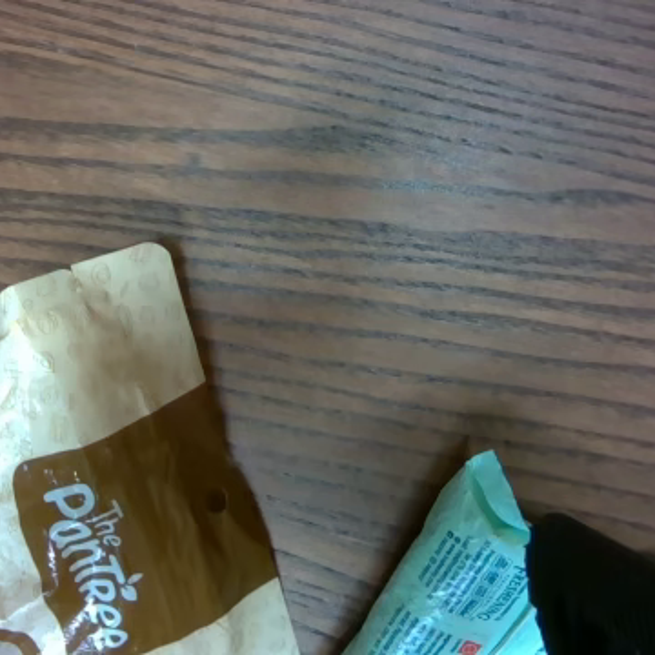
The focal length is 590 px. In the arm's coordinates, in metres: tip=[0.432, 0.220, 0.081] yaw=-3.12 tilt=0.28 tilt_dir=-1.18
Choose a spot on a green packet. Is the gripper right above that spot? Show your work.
Green packet: at (452, 608)
Where the gripper would land: (276, 393)
Error right in the image ≈ 0.050 m
Error up in the image ≈ -0.051 m
Image right, in the arm's axes = (cos(yaw), sin(yaw)) = (cos(-3.12), sin(-3.12)) = (-1.000, -0.022)
Image up, in the arm's axes = (-sin(yaw), cos(yaw)) = (0.022, -1.000)
Move = error right × image right + error up × image up = 0.050 × (-1.000, -0.022) + (-0.051) × (0.022, -1.000) = (-0.051, 0.050) m
New position = tip + move = (0.432, 0.220) + (-0.051, 0.050) = (0.381, 0.270) m
Distance to move = √((-0.051)² + 0.050²) = 0.071 m
Lined up (within 0.02 m)? 0.071 ≥ 0.02, so no
